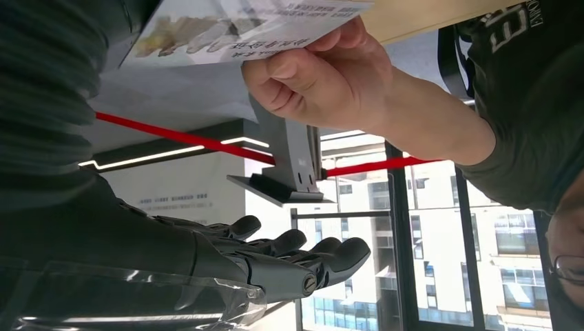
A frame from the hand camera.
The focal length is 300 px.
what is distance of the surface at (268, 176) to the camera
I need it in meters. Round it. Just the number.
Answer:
1.31
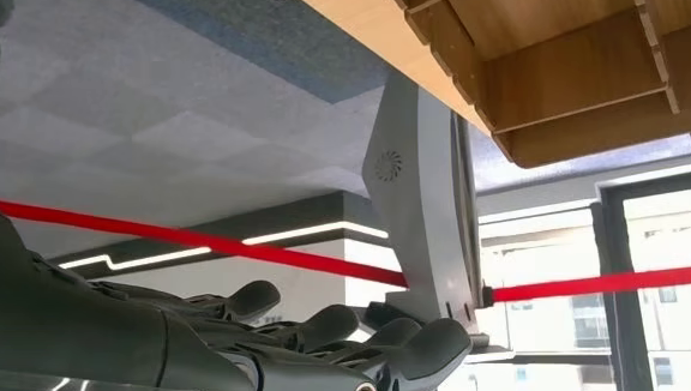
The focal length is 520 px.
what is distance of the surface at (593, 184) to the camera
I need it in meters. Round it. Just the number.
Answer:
3.34
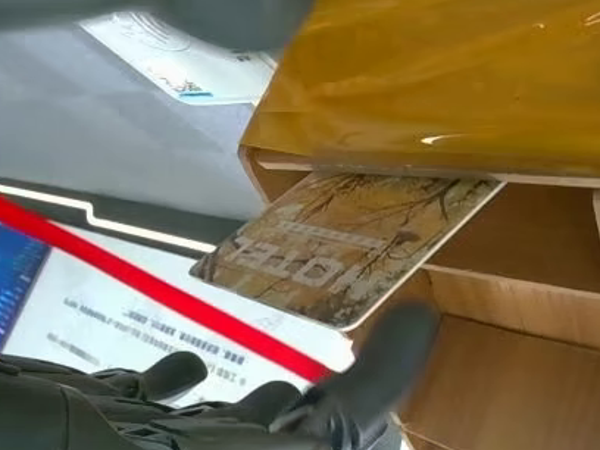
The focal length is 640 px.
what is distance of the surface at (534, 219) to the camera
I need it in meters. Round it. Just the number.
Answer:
0.16
